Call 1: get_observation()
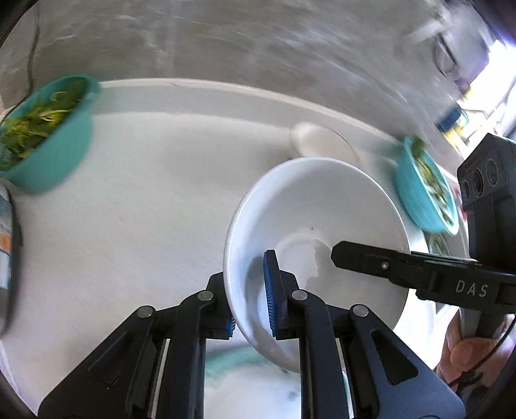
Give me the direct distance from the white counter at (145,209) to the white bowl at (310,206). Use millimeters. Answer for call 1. Around 175 millimetres, point to point.
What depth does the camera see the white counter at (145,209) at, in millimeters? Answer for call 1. 199 millimetres, roughly.
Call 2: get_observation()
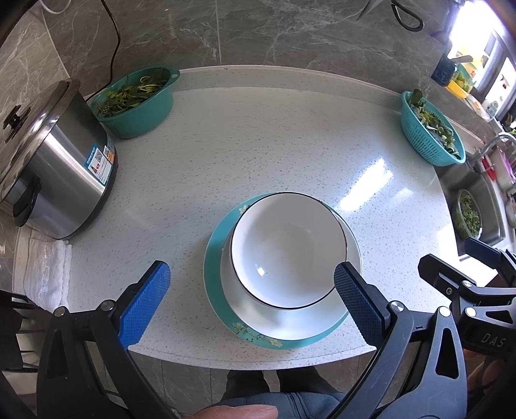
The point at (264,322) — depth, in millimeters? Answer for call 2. Depth: 176 millimetres.
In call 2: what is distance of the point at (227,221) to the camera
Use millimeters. The point at (227,221) sits about 251 millimetres away.
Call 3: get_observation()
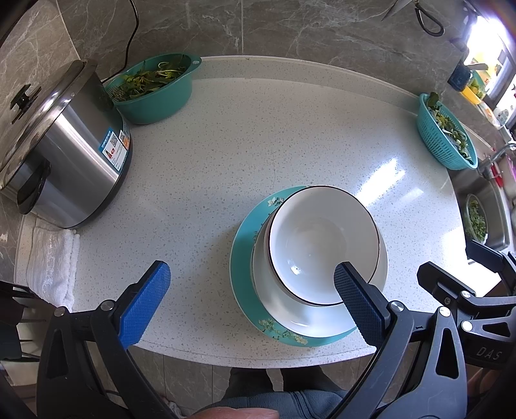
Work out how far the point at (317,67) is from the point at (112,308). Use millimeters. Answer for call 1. Close to 398 millimetres.
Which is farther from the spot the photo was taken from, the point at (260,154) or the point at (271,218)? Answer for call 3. The point at (260,154) is the farther one.
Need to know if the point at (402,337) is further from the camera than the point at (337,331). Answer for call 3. No
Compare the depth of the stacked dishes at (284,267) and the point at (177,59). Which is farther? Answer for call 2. The point at (177,59) is farther.
